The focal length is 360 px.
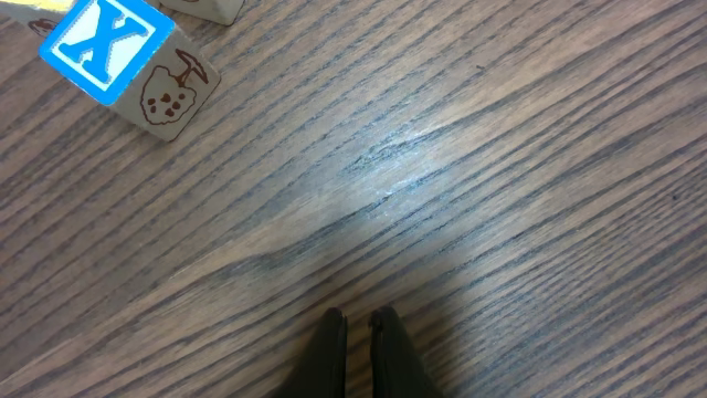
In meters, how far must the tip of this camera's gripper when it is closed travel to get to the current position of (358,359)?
0.020

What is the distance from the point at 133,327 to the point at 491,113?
13.7 centimetres

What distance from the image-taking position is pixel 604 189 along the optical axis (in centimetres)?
11.2

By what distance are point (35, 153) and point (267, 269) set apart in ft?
0.323

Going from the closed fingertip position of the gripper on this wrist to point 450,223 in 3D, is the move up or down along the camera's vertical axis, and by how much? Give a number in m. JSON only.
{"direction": "up", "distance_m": 0.026}

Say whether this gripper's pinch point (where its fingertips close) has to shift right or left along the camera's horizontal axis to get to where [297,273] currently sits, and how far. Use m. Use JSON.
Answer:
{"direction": "left", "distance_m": 0.017}

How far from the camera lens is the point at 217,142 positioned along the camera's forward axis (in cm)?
12.4

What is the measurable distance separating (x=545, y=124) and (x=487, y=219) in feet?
0.121

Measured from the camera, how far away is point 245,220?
0.389ft

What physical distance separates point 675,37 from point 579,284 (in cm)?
8.9

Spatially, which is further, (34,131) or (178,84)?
(34,131)

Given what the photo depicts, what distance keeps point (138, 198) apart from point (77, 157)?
3.0 cm

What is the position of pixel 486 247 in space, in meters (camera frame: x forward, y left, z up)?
(0.111, -0.041, -0.015)

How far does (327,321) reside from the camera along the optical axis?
0.083 m

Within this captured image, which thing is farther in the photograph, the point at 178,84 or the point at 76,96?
the point at 76,96

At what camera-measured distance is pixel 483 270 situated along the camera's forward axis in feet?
0.361

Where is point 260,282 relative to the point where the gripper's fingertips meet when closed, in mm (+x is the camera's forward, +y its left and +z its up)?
(20, 30, 7)

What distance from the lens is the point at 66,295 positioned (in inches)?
4.72

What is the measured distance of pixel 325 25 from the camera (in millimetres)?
128

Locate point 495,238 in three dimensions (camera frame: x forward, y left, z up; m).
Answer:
(0.111, -0.043, -0.012)

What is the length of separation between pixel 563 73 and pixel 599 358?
0.294 feet

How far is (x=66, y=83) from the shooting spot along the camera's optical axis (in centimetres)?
13.2

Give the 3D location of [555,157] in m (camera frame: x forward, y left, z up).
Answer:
(0.114, -0.064, 0.014)

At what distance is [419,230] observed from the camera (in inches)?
4.48
